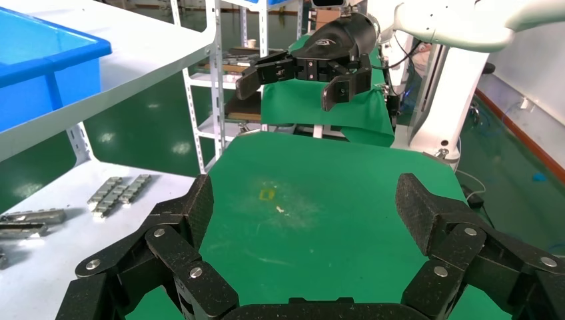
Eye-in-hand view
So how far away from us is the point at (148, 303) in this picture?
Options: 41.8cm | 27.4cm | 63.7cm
41.8cm
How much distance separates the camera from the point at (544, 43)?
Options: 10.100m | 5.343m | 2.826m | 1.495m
2.826m
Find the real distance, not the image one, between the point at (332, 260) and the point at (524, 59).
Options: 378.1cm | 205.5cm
378.1cm
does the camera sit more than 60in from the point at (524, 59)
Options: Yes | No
Yes
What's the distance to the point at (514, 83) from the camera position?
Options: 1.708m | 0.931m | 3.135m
3.135m
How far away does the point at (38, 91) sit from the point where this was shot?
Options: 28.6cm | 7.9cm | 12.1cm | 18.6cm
28.6cm
